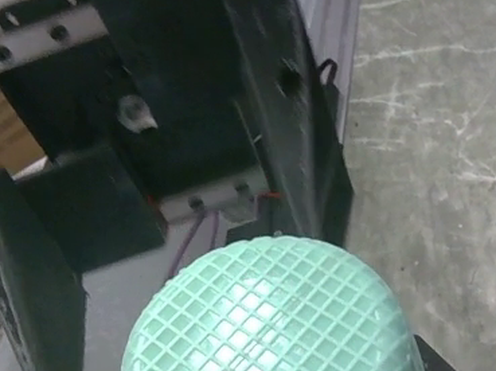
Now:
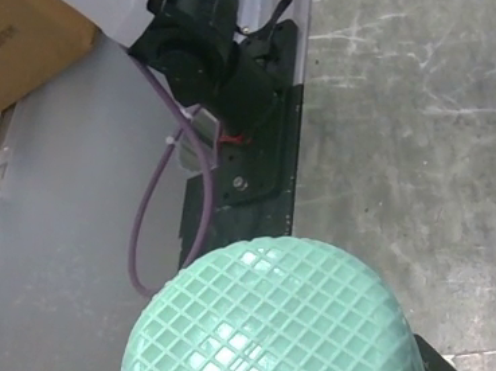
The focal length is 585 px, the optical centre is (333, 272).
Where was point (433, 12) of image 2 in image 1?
[470, 83]
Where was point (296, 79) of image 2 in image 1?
[336, 138]
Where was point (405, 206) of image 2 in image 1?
[440, 266]
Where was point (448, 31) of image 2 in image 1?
[484, 102]
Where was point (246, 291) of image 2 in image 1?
moved
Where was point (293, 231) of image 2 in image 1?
hidden
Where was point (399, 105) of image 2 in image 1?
[436, 169]
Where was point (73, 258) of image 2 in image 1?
[112, 300]
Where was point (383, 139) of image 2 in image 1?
[420, 201]
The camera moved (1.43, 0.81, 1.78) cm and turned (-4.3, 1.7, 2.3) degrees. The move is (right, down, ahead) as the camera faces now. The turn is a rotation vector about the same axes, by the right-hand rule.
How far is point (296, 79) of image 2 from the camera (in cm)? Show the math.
Match in image 1: (336, 138)
Lens distortion: small
Without the rotation = (336, 138) rotated by (4.3, -1.7, -2.3) degrees = (312, 91)
Shift in x = 312 - 296 = 16 px
Pixels from centre = 312 - 333 = -21 px
Depth = (focal length * move right - pixels from centre * move ahead) / shift = (585 * 1.43 - (-21) * 1.78) / 16 = (836.55 - (-37.38)) / 16 = 873.93 / 16 = 54.6 cm
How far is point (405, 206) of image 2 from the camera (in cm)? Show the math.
Match in image 1: (440, 266)
Lens distortion: small
Without the rotation = (440, 266) rotated by (4.3, -1.7, -2.3) degrees = (421, 218)
Shift in x = 421 - 405 = 16 px
Pixels from centre = 421 - 333 = 88 px
Depth = (focal length * move right - pixels from centre * move ahead) / shift = (585 * 1.43 - 88 * 1.78) / 16 = (836.55 - 156.64) / 16 = 679.91 / 16 = 42.5 cm
